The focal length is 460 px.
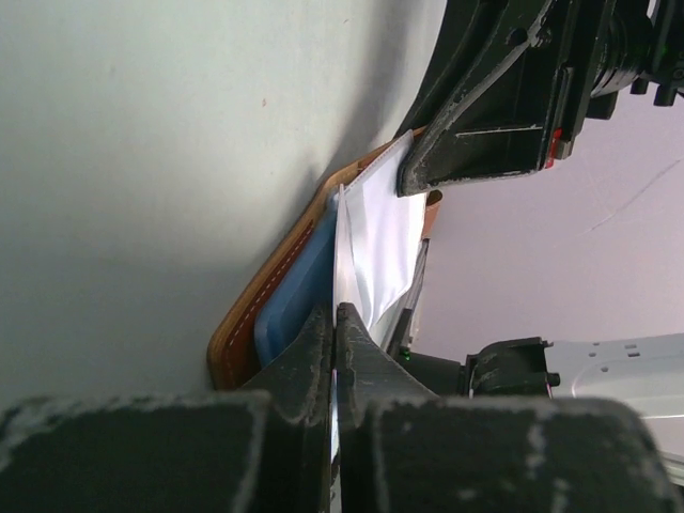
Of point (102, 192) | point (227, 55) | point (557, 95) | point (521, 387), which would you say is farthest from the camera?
point (521, 387)

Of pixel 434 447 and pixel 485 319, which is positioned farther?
pixel 485 319

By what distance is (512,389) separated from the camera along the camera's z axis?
385 millimetres

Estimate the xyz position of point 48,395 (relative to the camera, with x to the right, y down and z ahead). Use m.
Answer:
(-0.040, 0.019, 0.062)

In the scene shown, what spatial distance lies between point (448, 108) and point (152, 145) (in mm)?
154

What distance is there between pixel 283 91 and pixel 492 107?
133 millimetres

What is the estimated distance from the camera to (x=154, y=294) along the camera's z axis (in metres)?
0.08

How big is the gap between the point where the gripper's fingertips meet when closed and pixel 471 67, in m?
0.13

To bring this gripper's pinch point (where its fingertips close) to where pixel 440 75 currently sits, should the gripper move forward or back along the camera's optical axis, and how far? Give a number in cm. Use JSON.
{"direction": "forward", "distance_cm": 6.2}

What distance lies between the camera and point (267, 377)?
8.6cm

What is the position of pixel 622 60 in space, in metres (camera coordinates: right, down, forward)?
(0.156, -0.109, 0.254)

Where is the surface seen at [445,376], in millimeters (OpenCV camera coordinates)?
(94, 110, 417)

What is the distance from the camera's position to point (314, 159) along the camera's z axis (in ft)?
0.50

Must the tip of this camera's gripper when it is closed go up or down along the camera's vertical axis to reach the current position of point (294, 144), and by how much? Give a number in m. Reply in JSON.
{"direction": "up", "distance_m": 0.051}

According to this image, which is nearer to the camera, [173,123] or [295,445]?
[295,445]

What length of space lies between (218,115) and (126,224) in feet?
0.10

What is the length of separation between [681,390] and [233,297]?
1.230 feet

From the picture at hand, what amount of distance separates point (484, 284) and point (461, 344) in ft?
0.37

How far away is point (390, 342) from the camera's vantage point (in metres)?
0.45

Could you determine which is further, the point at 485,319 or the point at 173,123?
the point at 485,319

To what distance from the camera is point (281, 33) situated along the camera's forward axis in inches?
4.46

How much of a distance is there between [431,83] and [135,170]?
17.1cm

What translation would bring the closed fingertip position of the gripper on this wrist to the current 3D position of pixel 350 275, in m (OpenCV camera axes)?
(0.005, -0.011, 0.020)

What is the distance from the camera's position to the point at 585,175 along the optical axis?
62.8cm

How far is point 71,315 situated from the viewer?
0.208 ft

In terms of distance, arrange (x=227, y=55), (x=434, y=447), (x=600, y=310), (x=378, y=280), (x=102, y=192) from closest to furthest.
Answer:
(x=434, y=447) < (x=102, y=192) < (x=227, y=55) < (x=378, y=280) < (x=600, y=310)

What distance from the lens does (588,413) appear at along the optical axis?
0.03 m
